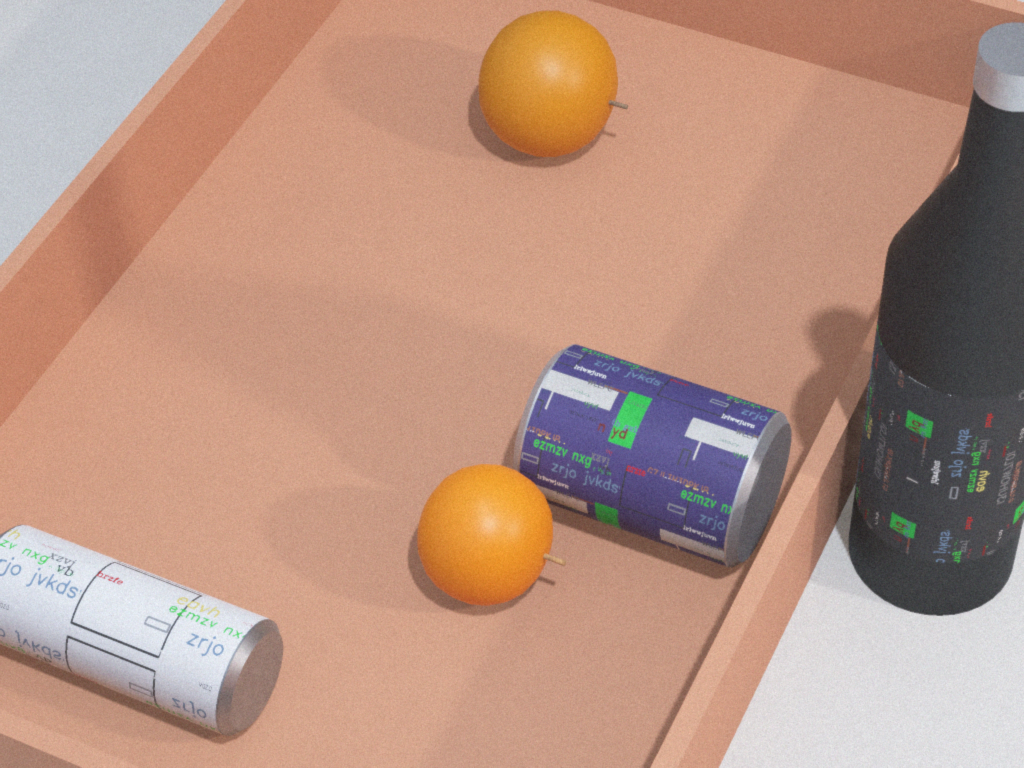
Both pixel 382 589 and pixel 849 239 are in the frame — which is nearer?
pixel 382 589

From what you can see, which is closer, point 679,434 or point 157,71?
point 679,434

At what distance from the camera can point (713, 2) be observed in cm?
129.5

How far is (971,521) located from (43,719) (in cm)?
41.4

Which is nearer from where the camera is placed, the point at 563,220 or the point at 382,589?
the point at 382,589

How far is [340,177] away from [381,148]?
31mm

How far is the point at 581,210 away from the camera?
122.3 cm

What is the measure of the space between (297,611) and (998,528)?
1.034 feet

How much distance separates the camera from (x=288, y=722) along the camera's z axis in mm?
1018

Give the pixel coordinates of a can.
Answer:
(136, 631)

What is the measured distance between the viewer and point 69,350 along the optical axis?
1.167 metres

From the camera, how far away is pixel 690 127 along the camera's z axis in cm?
126.3

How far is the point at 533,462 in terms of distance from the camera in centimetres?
104.8

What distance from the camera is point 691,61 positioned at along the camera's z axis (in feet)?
4.259

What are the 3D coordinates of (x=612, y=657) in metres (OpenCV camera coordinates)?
(0.045, 0.122, 1.036)

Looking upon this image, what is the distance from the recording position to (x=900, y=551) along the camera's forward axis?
102.4 cm

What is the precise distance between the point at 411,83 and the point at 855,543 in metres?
0.397

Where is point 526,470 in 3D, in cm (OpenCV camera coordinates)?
(0.7, 3.9, 105.2)
